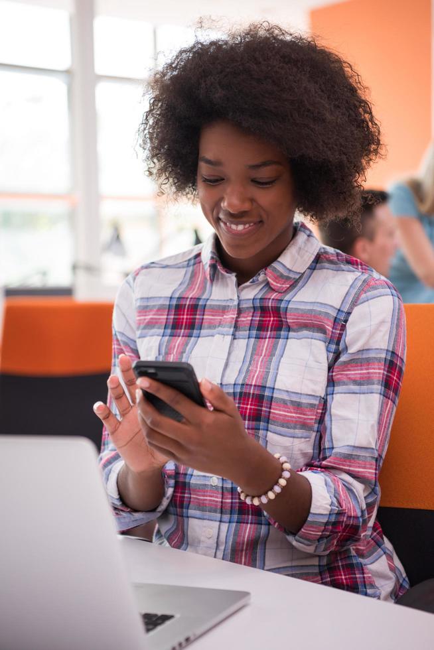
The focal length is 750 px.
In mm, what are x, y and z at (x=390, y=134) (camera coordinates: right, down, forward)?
(1523, -1674, 6559)

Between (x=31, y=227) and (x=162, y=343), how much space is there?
5.52 metres

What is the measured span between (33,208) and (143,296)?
17.8 feet

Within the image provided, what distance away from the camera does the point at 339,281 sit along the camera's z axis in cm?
118

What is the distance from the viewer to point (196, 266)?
1350 millimetres

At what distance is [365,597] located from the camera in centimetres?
78

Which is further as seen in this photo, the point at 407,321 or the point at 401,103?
the point at 401,103

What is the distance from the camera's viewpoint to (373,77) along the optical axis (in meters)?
6.70

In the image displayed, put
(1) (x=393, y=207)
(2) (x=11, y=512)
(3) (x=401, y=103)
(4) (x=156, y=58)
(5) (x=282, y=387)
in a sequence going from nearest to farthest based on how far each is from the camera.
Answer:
(2) (x=11, y=512), (5) (x=282, y=387), (4) (x=156, y=58), (1) (x=393, y=207), (3) (x=401, y=103)

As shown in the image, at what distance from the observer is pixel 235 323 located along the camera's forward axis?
4.00ft

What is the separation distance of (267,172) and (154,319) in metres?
0.32

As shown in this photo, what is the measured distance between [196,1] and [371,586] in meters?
6.38

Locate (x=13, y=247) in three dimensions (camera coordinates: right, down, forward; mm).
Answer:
(-1753, -672, 6441)

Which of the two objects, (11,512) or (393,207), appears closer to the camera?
(11,512)

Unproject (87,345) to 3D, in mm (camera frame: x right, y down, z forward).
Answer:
(-448, 70, 2594)

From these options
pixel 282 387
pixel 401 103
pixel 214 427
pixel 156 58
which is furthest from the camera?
pixel 401 103

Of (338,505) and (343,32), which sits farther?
(343,32)

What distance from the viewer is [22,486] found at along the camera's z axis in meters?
0.54

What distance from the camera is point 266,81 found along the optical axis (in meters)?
1.18

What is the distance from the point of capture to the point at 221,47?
1270 mm

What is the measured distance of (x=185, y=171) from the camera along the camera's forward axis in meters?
1.48

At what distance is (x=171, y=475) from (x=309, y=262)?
410 millimetres

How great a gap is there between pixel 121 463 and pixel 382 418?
412 mm
